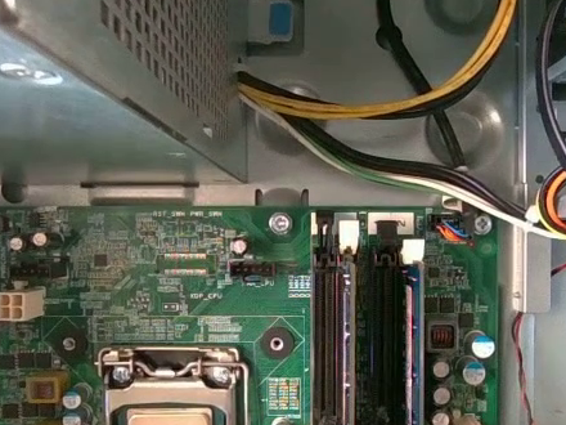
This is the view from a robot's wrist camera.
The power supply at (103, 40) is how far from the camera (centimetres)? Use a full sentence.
The range from the camera to the power supply at (103, 40) is 6 centimetres.
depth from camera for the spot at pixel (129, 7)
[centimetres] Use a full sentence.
In camera coordinates, the spot at pixel (129, 7) has a depth of 7 centimetres.
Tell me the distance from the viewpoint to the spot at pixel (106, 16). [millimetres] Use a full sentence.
The spot at pixel (106, 16) has a depth from the camera of 65 millimetres.
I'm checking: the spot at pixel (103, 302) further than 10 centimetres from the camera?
yes
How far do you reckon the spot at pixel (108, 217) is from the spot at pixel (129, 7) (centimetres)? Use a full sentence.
A straight line from the spot at pixel (108, 217) to the spot at pixel (129, 7) would be 13 centimetres long.
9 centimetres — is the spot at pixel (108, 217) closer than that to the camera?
no
